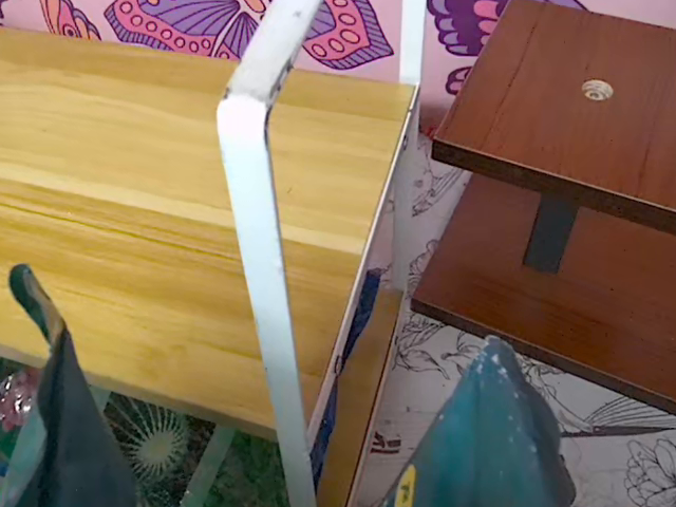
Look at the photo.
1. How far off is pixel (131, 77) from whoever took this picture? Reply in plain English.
Approximately 400 mm.
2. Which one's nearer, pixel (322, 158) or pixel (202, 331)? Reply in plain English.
Pretty sure it's pixel (202, 331).
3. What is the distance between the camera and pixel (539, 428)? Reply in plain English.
The depth is 164 mm.
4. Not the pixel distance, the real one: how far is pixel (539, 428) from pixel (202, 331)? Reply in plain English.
Somewhere around 166 mm.
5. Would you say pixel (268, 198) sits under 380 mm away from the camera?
yes
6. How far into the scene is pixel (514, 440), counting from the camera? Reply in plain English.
160 mm or so.
